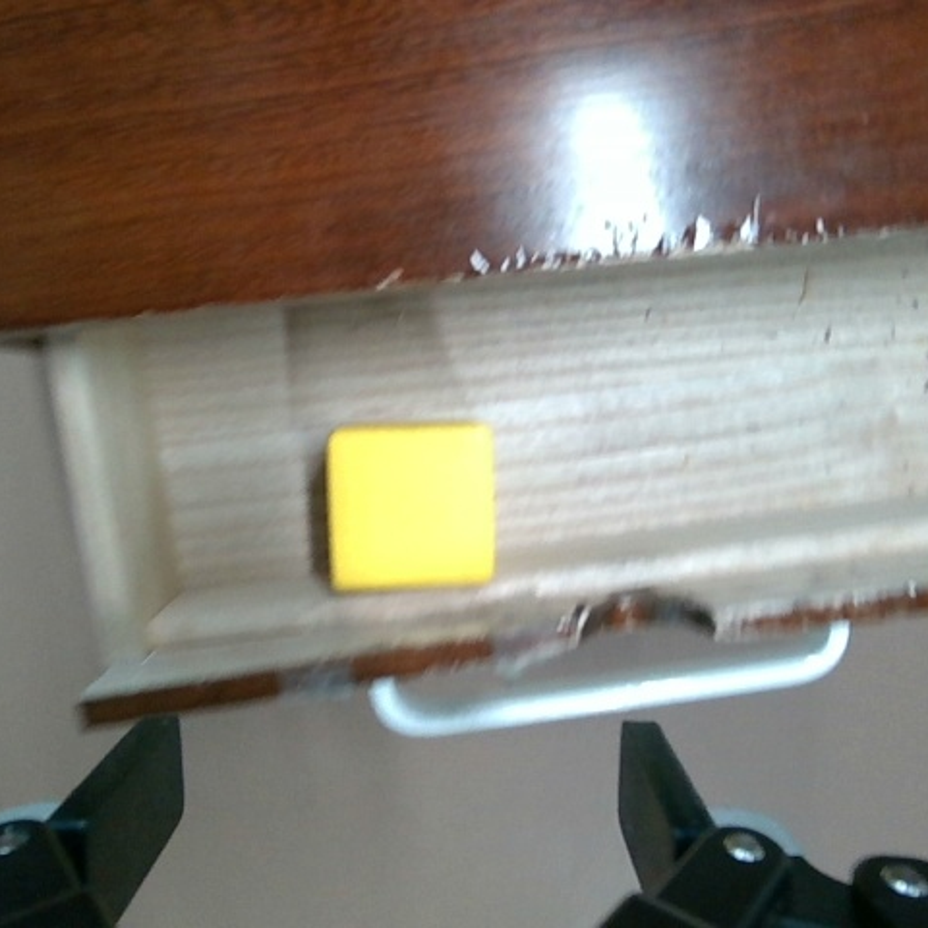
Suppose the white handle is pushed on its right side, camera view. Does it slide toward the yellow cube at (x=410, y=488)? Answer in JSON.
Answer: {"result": "yes"}
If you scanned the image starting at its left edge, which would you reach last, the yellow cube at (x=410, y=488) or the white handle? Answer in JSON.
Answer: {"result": "the white handle"}
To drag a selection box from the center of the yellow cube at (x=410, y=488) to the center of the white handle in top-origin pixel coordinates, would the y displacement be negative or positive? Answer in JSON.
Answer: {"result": "positive"}
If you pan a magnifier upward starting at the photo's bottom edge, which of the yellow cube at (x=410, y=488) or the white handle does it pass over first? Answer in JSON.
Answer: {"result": "the white handle"}
